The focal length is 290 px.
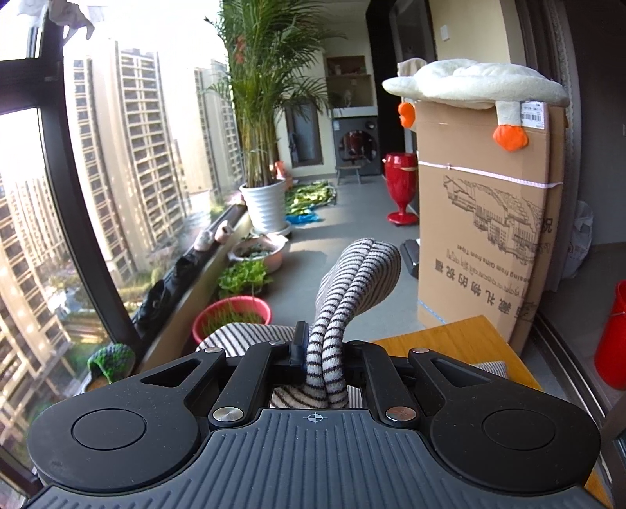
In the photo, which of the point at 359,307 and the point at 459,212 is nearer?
the point at 359,307

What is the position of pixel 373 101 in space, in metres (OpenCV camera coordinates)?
(0.798, -2.106, 3.479)

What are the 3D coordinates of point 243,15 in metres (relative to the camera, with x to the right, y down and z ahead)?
(-0.484, -1.668, 1.453)

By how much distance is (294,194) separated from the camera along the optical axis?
3.036m

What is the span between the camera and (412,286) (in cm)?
141.8

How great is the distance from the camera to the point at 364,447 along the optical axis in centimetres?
5.0

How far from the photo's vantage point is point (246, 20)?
1.453 metres

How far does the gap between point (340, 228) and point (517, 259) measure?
162.8cm

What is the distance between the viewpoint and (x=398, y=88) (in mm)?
725

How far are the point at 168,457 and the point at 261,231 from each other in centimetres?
202.8

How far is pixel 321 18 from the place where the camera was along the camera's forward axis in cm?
277.9

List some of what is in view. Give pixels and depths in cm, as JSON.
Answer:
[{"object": "striped sleeve", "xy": [352, 282], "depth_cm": 12.7}, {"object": "plush toy", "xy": [477, 88], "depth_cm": 49.6}]

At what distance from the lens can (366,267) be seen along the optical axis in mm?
134

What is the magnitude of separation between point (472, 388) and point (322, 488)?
0.160ft

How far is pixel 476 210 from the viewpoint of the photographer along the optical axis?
733mm

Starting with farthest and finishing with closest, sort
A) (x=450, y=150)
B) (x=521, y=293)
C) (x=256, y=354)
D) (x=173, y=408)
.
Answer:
(x=450, y=150)
(x=521, y=293)
(x=256, y=354)
(x=173, y=408)

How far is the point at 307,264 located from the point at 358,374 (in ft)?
5.460

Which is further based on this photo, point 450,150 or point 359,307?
point 450,150
